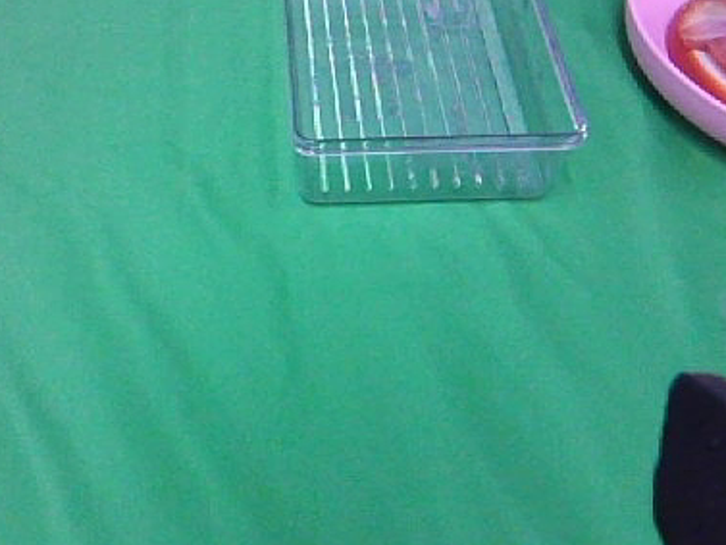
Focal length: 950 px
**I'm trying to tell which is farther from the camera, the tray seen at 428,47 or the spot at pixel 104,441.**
The tray seen at 428,47

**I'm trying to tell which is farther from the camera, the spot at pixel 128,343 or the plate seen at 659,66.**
The plate seen at 659,66

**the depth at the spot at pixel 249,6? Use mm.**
540 mm

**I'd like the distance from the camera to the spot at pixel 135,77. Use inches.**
19.7 in

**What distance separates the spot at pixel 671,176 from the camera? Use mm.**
490 mm

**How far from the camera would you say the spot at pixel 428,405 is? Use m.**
0.403 m

